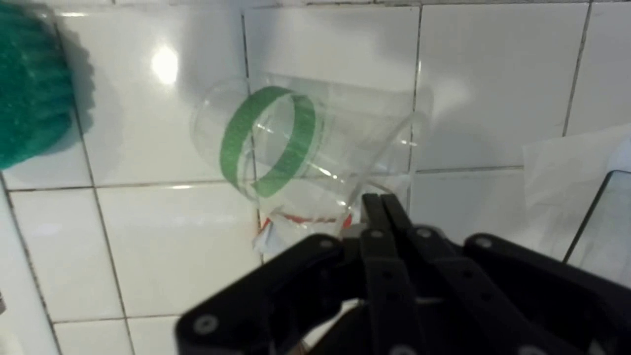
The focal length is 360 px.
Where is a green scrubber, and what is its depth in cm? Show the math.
Location: (36, 85)
Edge pixels: (36, 19), (36, 154)
Size in pixels = 154 - 19 = 135 px
True size ≈ 7.7 cm
Depth = focal length · true size / size in pixels = 360 · 7.7 / 135 = 20.5 cm
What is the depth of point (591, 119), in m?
0.26
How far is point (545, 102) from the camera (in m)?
0.25
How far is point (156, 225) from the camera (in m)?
0.26
